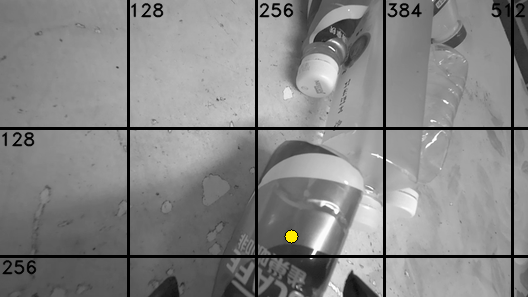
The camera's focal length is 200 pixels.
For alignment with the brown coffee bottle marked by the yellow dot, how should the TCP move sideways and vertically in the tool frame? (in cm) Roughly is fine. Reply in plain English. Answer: 1cm right and 2cm up should do it.
